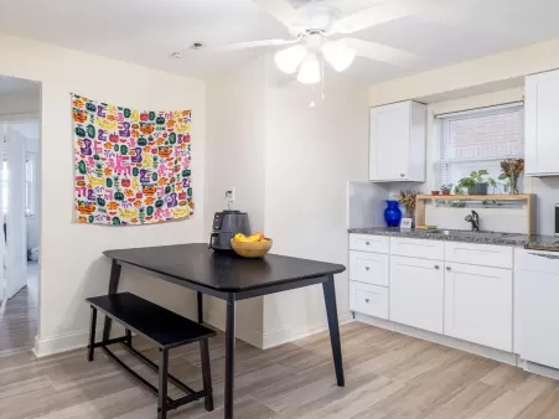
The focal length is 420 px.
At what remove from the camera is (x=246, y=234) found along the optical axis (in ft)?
10.5

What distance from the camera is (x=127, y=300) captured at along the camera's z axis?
2.77 meters

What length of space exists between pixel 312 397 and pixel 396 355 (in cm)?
98

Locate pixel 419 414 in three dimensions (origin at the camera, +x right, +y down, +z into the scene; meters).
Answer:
(0.73, 1.09, 2.35)

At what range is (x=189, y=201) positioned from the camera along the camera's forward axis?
3.64 metres

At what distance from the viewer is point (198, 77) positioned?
3660 mm

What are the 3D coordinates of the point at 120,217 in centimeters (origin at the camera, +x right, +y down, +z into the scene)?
(-127, 6, 321)

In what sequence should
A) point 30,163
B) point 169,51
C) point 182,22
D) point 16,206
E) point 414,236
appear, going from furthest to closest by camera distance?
point 30,163
point 16,206
point 414,236
point 169,51
point 182,22

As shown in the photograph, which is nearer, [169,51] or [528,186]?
[169,51]

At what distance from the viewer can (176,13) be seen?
238 centimetres

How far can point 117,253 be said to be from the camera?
2896 millimetres

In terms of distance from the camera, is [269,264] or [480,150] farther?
[480,150]

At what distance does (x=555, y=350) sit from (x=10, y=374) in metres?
3.44

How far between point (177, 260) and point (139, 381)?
2.47 ft

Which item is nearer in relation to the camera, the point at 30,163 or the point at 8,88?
the point at 8,88

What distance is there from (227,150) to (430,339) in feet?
7.39

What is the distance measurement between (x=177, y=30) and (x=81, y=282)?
6.40 feet

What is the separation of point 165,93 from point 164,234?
122 centimetres

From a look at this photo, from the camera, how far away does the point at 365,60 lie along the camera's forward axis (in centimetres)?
331

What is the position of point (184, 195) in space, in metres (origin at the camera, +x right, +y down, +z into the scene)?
(-0.85, -0.13, 3.60)

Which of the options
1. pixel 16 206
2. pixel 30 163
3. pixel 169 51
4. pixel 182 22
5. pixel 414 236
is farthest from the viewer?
pixel 30 163

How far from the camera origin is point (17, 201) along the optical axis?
456 cm

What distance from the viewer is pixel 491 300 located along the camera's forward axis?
315cm
